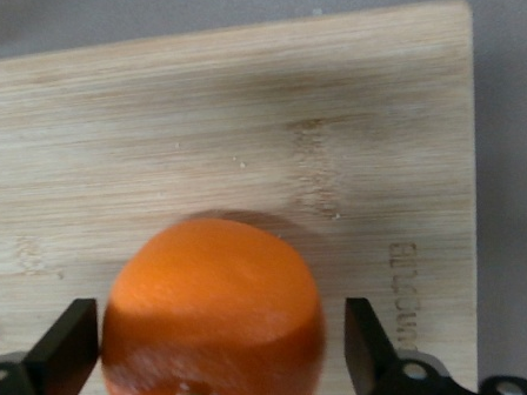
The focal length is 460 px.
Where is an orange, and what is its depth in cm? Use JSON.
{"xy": [214, 328], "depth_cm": 12.6}
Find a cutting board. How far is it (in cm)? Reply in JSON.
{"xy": [321, 131], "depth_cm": 16.0}
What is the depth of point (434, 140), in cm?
15.6
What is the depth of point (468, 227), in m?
0.162
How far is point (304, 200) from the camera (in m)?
0.167
